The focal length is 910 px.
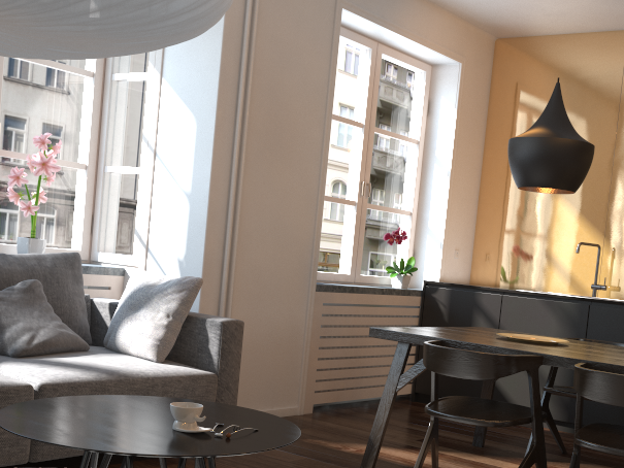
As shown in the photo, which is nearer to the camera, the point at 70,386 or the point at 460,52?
the point at 70,386

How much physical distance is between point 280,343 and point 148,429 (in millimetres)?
2930

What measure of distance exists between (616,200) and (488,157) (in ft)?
3.63

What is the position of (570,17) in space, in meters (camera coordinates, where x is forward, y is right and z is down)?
(6.31, 1.78, -1.49)

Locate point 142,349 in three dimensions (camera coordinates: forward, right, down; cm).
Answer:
(422, -77, 53)

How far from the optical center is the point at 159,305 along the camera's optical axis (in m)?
4.32

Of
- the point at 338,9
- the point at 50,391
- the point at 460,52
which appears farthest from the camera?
the point at 460,52

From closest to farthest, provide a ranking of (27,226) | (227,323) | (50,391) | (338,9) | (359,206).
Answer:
(50,391)
(227,323)
(338,9)
(359,206)
(27,226)

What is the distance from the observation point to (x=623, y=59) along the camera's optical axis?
21.2 feet

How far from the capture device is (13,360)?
3.84 m

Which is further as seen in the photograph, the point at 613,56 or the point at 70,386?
the point at 613,56

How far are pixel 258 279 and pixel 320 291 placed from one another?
0.56m

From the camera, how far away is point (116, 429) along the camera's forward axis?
246 cm

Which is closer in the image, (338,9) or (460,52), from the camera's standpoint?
(338,9)

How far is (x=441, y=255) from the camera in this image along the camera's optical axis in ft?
22.1

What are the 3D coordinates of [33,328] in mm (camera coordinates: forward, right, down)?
(4068, -1215, 417)

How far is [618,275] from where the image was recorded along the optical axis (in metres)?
6.32

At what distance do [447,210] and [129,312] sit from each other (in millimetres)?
3049

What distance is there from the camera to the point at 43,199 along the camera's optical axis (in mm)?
5063

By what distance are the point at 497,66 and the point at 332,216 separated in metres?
44.4

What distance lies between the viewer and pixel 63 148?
52711 millimetres

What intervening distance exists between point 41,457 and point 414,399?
3.49 m

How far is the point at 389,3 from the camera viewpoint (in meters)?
6.04
